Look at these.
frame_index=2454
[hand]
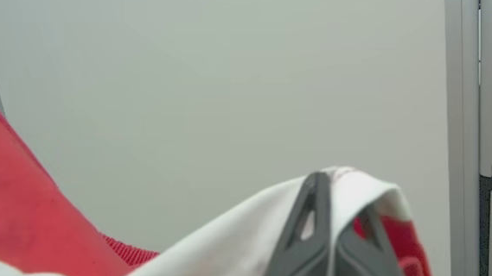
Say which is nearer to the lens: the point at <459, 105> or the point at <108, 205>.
The point at <459, 105>.
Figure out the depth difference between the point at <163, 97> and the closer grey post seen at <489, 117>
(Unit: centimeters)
Roughly 30.7 centimeters.
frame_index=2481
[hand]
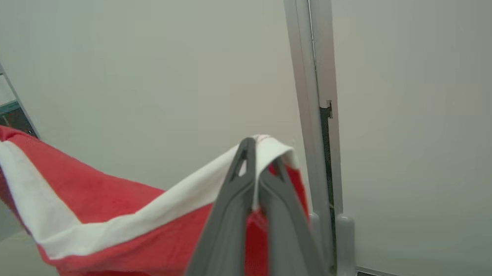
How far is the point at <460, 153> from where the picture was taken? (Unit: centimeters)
Roughly 37.2 centimeters.
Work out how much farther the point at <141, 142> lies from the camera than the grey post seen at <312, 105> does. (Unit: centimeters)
Roughly 21.6 centimeters.
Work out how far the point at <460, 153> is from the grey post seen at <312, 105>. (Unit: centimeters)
Roughly 25.7 centimeters.
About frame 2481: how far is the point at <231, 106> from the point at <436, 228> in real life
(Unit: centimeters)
Roughly 47.3 centimeters.
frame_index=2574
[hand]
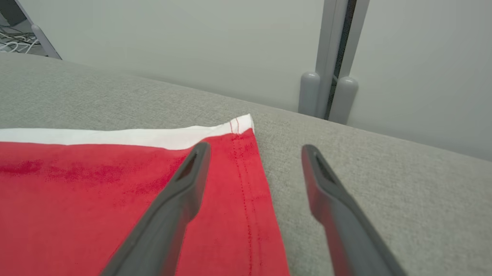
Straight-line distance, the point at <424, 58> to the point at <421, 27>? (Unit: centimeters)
Roughly 5.3 centimeters.
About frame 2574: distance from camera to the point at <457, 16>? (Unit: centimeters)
Roughly 30.0 centimeters.
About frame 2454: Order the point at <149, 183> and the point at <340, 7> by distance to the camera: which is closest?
The point at <340, 7>.
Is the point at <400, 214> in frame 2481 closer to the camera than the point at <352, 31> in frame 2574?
Nope.
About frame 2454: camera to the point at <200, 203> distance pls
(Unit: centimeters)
Roughly 77.5 centimeters.
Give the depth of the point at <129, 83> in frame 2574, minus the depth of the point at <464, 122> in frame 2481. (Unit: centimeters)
-6.4 centimeters.
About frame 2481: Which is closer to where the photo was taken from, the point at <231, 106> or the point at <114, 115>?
The point at <231, 106>.
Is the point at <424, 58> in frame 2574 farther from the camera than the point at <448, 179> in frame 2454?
Nope.
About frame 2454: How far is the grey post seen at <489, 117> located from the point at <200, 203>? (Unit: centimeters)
Roughly 50.2 centimeters.
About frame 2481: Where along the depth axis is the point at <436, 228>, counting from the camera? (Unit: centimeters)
Roughly 44.7 centimeters.
